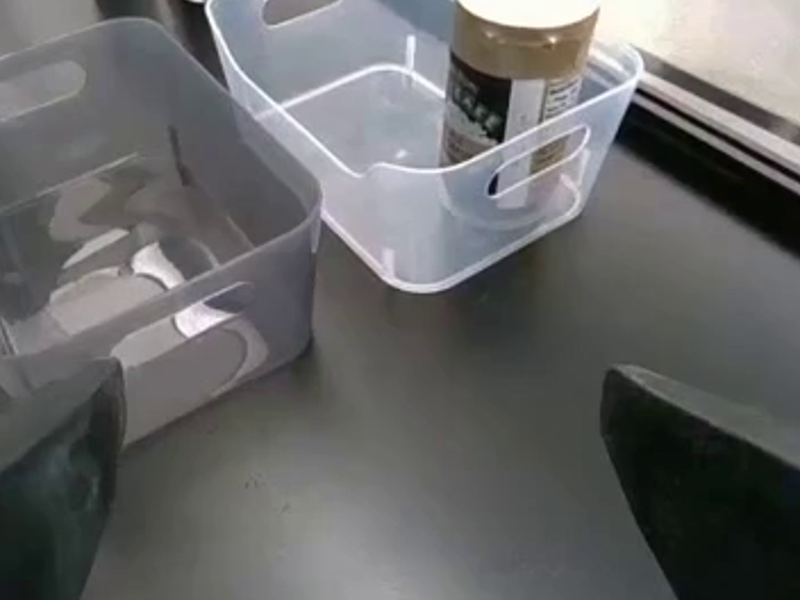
Query: Must the end effector translate rightward to align with the tan-top jar? True or false?
Result: True
Query: How far does the hand need to go straight ahead to be even with the tan-top jar? Measure in mm.
Result: 215
Query: In the wrist camera's image, what's the vertical gap between the tan-top jar and the gripper's pointing direction? Measure in mm. Use signs: + is up.
Result: 29
